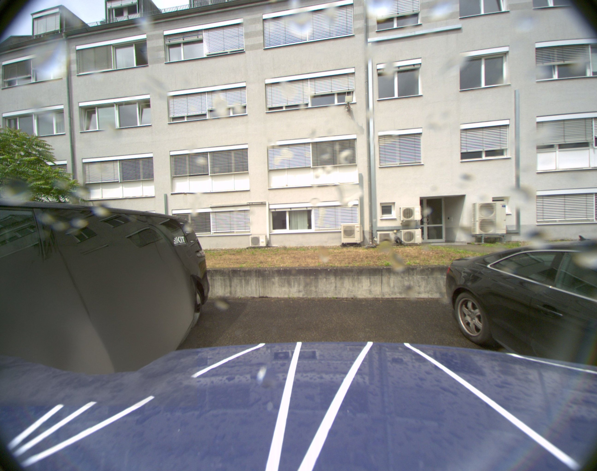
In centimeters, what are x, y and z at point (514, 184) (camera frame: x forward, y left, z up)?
(883, -906, 223)

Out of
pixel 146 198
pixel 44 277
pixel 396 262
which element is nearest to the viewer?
pixel 44 277

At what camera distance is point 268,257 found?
8.14m

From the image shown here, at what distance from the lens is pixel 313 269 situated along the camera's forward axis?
539 cm

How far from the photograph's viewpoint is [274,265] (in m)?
6.02

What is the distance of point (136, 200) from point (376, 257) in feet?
40.3

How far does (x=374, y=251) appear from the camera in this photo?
8581 millimetres

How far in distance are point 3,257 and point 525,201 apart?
13939 mm

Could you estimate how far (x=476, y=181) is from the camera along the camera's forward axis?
9019 mm

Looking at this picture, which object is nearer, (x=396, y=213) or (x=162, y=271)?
(x=162, y=271)

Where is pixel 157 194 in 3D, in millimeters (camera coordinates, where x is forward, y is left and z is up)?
(10989, 7449, 2279)

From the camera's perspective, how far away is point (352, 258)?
681 cm

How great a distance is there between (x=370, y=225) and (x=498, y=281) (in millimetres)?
7270

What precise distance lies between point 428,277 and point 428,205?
10.1m

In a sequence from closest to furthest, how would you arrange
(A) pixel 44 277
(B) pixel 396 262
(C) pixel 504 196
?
(A) pixel 44 277, (B) pixel 396 262, (C) pixel 504 196

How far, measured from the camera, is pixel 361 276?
4468 millimetres

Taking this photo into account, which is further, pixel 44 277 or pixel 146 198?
pixel 146 198

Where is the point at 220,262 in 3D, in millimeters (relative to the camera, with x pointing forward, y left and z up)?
(7199, 2719, -838)

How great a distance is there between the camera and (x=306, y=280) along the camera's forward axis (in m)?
4.61

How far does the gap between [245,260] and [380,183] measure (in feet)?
22.4

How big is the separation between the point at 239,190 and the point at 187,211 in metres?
2.98

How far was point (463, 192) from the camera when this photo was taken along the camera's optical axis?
910 cm

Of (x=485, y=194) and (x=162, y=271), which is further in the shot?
(x=485, y=194)
